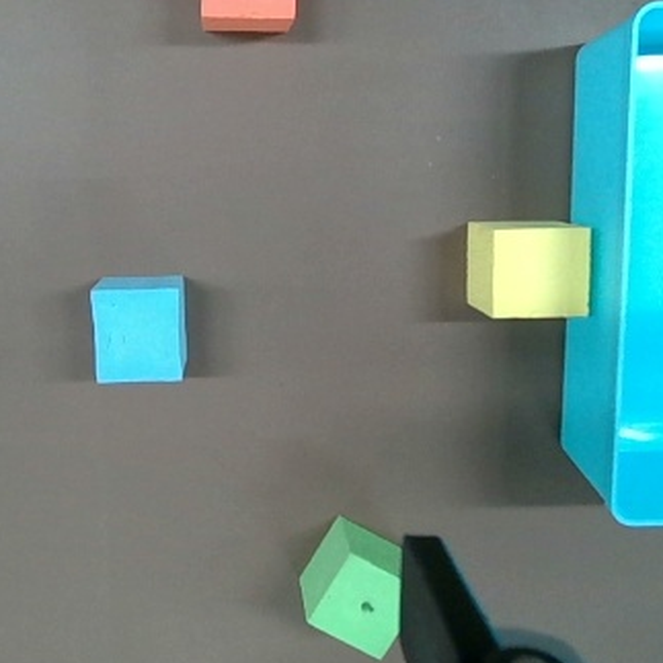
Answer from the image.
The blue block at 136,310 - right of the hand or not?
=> nope
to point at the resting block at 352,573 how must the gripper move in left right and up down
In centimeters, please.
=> 10.1cm right and 19.7cm down
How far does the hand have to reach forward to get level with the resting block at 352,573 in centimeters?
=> 36.2cm
